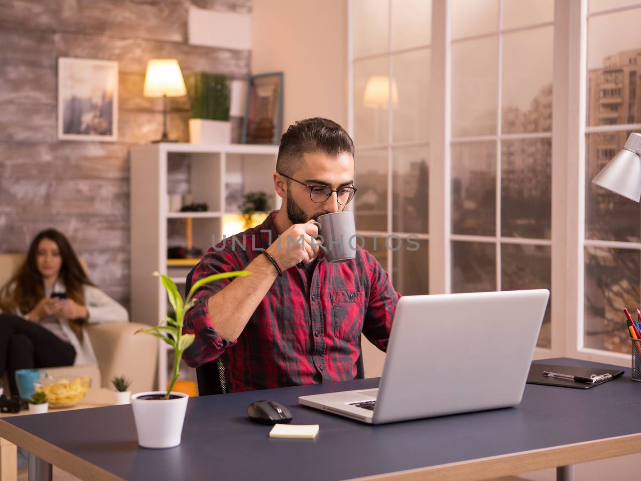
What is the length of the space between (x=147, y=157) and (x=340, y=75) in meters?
1.18

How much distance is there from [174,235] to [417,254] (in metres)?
1.57

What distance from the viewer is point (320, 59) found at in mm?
4676

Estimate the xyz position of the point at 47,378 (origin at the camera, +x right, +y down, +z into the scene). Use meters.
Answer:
(-1.13, 0.57, 3.36)

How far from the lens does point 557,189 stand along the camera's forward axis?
336 centimetres

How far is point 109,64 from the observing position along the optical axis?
185 inches

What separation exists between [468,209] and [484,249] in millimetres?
210

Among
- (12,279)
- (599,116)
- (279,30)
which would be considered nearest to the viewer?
(599,116)

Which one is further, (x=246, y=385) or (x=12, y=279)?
(x=12, y=279)

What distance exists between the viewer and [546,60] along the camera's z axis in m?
3.42

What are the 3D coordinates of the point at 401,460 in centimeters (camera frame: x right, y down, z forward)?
(12, 32, 119)

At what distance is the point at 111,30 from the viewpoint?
472cm

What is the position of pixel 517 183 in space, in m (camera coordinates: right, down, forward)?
(0.86, -0.25, 3.58)

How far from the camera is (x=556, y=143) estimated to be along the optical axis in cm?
336

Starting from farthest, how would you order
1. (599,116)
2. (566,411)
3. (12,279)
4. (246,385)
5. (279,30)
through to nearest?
(279,30) → (12,279) → (599,116) → (246,385) → (566,411)

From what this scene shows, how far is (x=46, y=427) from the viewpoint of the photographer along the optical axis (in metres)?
1.39

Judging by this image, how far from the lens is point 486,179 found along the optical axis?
3735 mm

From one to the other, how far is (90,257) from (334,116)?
1.63 metres

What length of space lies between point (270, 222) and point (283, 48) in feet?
9.95

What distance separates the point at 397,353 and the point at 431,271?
2.65 m

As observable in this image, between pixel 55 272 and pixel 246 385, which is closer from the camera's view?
pixel 246 385

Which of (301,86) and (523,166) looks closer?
(523,166)

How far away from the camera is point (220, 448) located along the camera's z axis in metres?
1.25
